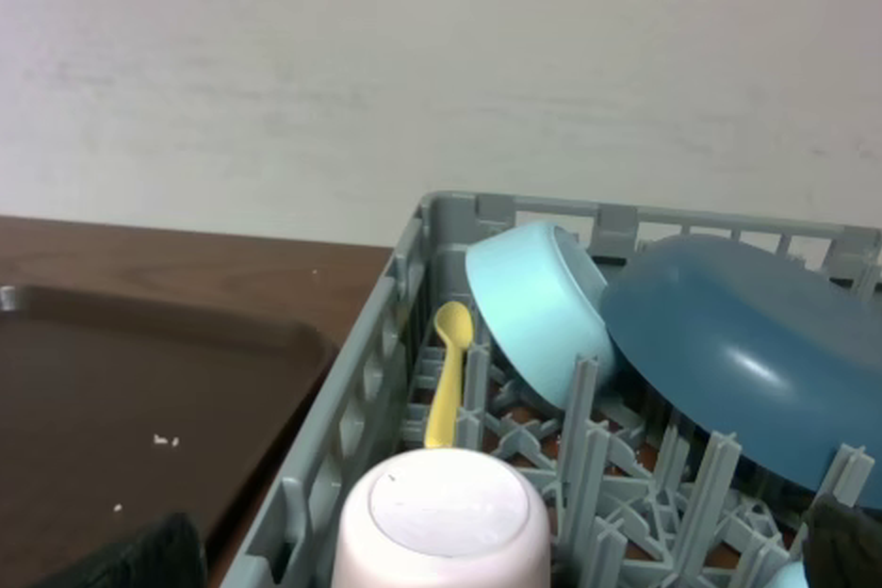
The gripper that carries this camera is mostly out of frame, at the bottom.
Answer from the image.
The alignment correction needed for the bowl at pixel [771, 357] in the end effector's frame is 13 cm to the right and 5 cm down.
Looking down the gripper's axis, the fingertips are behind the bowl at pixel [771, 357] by 18 cm.
